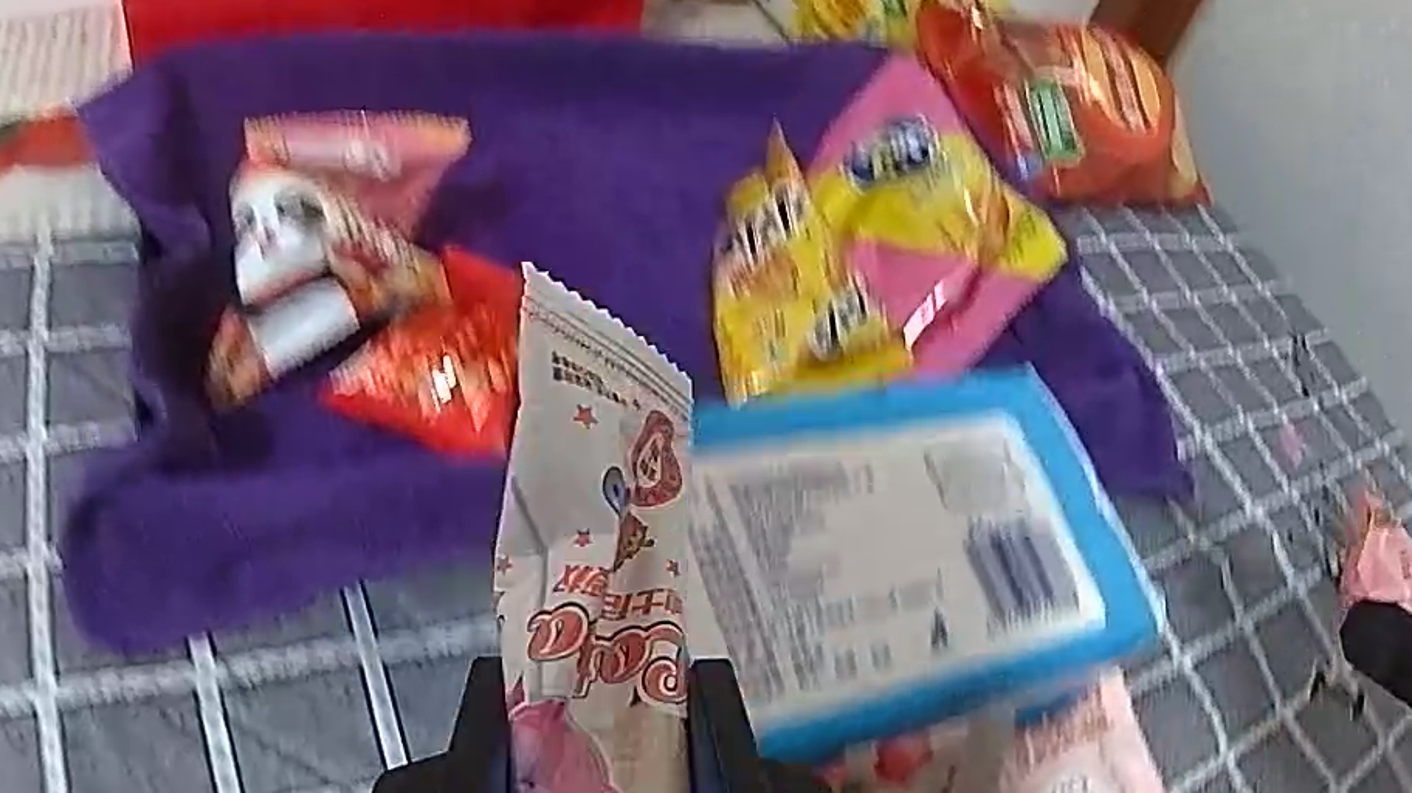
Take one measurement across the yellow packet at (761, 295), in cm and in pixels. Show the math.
True span ≈ 4.7 cm
Edges: (714, 323), (839, 250)
Apparent span = √((839 − 714)² + (323 − 250)²) = 145 px
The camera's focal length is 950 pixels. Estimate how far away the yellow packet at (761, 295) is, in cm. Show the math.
Depth = focal length × true span / apparent span = 950 × 4.7 / 145 = 30.8 cm
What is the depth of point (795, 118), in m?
0.401
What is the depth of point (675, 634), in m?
0.111
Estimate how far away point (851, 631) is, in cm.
19.7
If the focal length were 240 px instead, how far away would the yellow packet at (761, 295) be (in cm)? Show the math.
Depth = focal length × true span / apparent span = 240 × 4.7 / 145 = 7.8 cm
